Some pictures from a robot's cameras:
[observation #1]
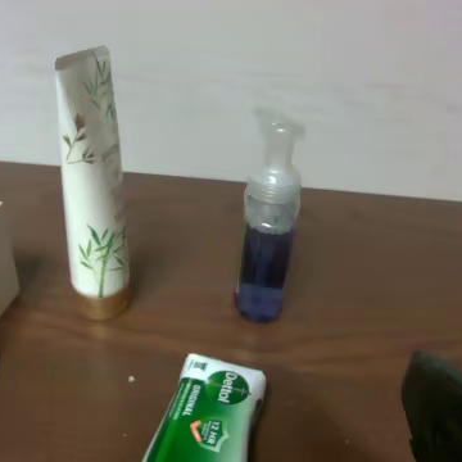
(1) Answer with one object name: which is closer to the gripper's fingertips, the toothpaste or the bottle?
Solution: toothpaste
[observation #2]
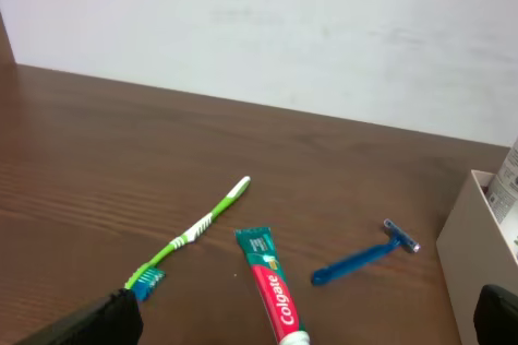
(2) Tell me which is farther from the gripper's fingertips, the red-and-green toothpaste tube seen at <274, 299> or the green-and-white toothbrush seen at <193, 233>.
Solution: green-and-white toothbrush
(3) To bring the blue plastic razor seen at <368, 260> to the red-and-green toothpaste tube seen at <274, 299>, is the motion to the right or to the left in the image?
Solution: left
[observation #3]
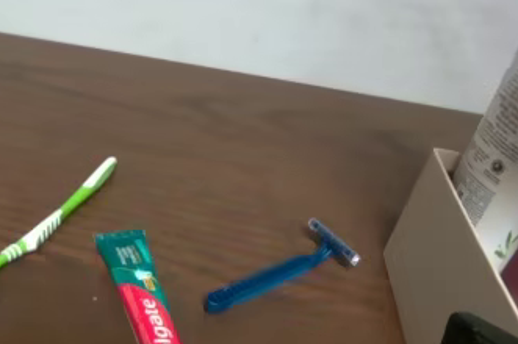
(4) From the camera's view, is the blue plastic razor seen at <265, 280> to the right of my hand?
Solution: yep
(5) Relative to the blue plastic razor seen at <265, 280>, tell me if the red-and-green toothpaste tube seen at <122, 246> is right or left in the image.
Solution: left
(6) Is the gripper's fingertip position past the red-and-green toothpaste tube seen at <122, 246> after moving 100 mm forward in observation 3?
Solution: nope
